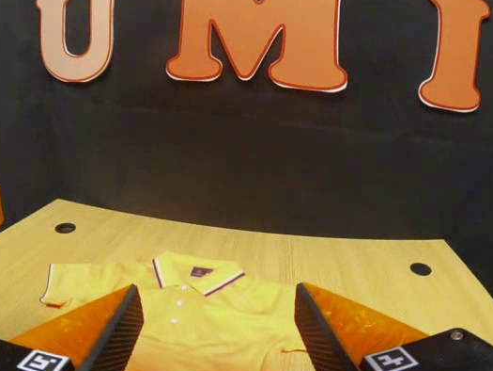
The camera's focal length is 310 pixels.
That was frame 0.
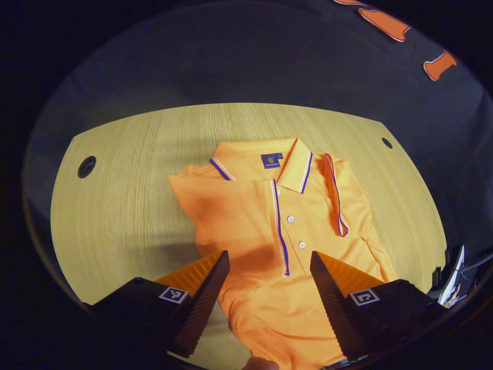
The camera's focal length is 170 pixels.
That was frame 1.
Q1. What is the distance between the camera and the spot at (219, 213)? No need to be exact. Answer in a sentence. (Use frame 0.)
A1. Relative to the camera, the spot at (219, 213) sits at a depth of 71 centimetres.

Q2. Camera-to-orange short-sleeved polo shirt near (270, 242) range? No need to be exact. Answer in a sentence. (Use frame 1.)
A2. The orange short-sleeved polo shirt near (270, 242) has a depth from the camera of 19 centimetres.

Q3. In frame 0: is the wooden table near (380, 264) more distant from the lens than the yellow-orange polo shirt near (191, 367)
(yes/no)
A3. Yes.

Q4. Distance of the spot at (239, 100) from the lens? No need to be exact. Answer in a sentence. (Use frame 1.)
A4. Looking through the camera, the spot at (239, 100) is about 34 centimetres away.

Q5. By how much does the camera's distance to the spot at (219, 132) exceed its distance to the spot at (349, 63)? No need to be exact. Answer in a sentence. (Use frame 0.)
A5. The difference in camera distance, the spot at (219, 132) minus the spot at (349, 63), is 11 centimetres.

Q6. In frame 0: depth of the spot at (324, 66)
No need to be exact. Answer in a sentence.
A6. From the lens, the spot at (324, 66) is about 51 centimetres away.

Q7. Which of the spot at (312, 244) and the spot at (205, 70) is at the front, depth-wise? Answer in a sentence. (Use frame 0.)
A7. Between the spot at (312, 244) and the spot at (205, 70), the one more in the foreground is the spot at (205, 70).

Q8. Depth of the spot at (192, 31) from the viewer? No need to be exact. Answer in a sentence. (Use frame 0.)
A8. The z-distance from the camera to the spot at (192, 31) is 50 centimetres.

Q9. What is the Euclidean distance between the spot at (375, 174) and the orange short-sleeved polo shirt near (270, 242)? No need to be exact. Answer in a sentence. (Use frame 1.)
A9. The Euclidean distance from the spot at (375, 174) to the orange short-sleeved polo shirt near (270, 242) measures 31 centimetres.

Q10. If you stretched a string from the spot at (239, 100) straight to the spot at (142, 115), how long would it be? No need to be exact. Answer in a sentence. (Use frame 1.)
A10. The direct distance between the spot at (239, 100) and the spot at (142, 115) works out to 23 centimetres.

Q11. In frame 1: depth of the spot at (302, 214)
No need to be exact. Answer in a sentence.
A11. Measured from the camera, the spot at (302, 214) is 22 centimetres away.

